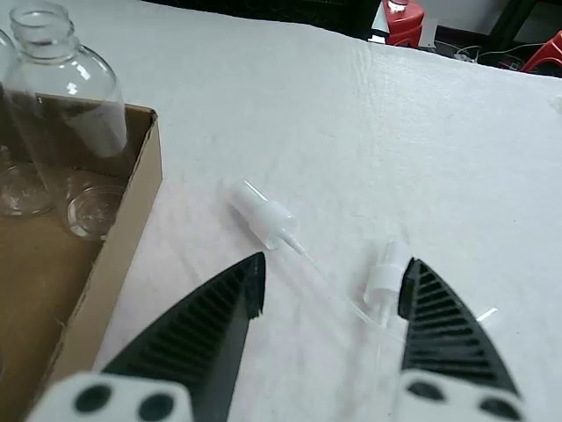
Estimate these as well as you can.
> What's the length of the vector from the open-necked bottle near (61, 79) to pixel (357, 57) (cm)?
27.8
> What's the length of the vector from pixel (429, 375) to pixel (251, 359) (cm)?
12.3
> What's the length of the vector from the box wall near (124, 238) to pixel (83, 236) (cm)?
3.9
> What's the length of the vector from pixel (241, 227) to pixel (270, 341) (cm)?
6.8
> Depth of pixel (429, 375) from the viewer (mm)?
78
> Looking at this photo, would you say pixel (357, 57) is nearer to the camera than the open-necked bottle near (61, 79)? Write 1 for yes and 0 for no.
0
